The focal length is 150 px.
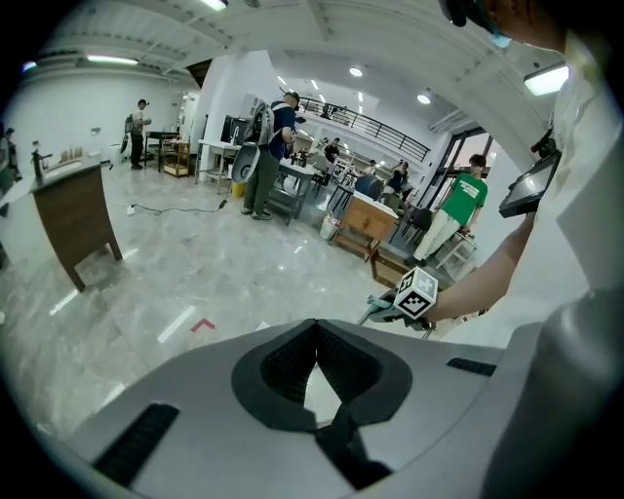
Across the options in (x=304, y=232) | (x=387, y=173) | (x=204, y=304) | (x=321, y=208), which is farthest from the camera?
(x=387, y=173)

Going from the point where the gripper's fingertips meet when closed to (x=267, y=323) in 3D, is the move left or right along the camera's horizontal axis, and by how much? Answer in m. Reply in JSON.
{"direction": "left", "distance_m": 0.304}

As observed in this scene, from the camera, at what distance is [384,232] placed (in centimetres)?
171.0

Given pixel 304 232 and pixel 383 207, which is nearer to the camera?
pixel 383 207

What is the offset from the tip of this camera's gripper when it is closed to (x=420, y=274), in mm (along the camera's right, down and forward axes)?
(231, 1, 174)

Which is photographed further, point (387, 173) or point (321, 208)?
point (387, 173)

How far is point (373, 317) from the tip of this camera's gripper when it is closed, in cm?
33.2

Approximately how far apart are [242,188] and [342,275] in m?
2.083

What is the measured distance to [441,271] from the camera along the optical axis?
88.18 inches

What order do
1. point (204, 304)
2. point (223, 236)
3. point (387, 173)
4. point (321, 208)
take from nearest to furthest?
1. point (204, 304)
2. point (223, 236)
3. point (321, 208)
4. point (387, 173)

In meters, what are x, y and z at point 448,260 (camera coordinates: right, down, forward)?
(2.765, 0.226, 2.411)

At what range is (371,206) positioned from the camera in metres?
1.623

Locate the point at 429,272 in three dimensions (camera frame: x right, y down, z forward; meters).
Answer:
(1.848, 0.362, 1.985)

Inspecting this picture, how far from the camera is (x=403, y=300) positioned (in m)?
0.280

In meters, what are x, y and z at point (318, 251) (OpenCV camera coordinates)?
(0.061, 0.027, 1.787)

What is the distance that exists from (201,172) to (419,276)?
3311 millimetres

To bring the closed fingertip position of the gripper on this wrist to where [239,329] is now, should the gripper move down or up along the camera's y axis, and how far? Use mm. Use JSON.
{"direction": "down", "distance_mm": 431}

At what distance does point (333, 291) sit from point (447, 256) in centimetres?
222.3

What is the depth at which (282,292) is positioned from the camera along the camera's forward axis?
1.119 metres

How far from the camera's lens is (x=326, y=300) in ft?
3.983

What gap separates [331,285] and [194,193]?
2.420 meters

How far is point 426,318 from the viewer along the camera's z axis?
11.21 inches

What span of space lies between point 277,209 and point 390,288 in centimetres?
208.1

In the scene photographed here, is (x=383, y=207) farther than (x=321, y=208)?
No

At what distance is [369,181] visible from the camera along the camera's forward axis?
2203mm

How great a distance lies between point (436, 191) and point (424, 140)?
2.534 metres

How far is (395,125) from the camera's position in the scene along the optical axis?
15.385 ft
